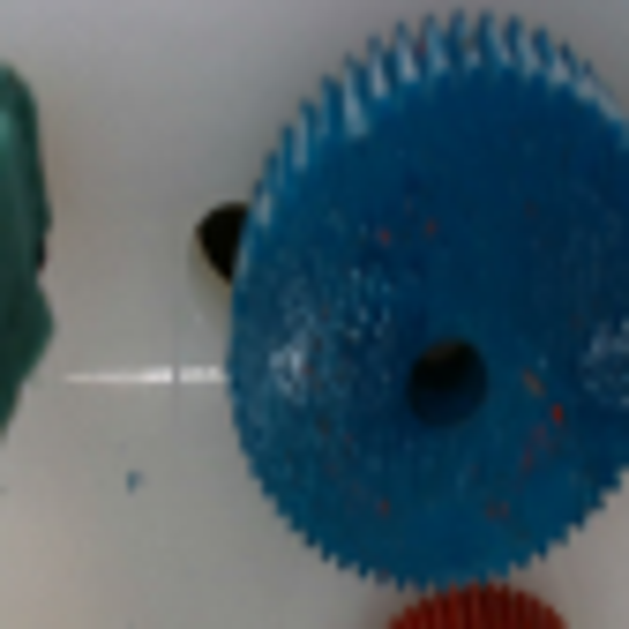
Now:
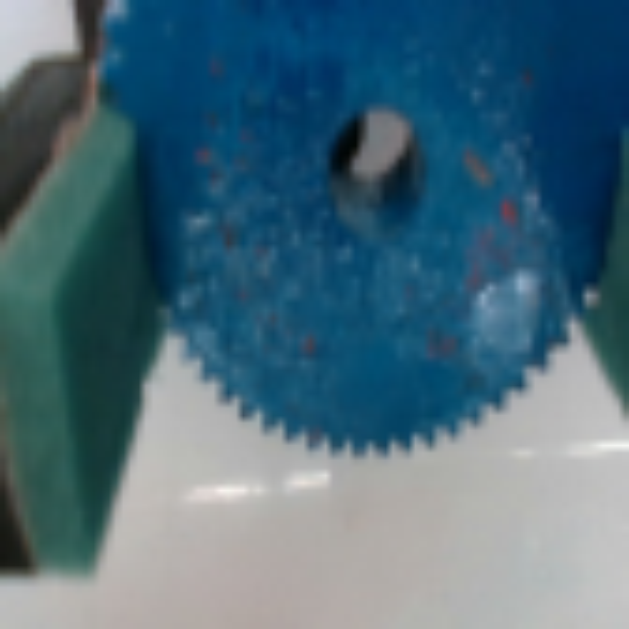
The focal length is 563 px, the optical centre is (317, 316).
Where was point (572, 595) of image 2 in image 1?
out of view
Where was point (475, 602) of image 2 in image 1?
out of view
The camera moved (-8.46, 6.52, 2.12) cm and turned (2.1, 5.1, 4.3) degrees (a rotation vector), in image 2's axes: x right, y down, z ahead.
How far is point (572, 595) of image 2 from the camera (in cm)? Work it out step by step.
Match in image 1: out of view, so can't triangulate
Depth ≈ 34.7 cm
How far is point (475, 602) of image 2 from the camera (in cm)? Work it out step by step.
Match in image 1: out of view, so can't triangulate
Depth ≈ 34.8 cm
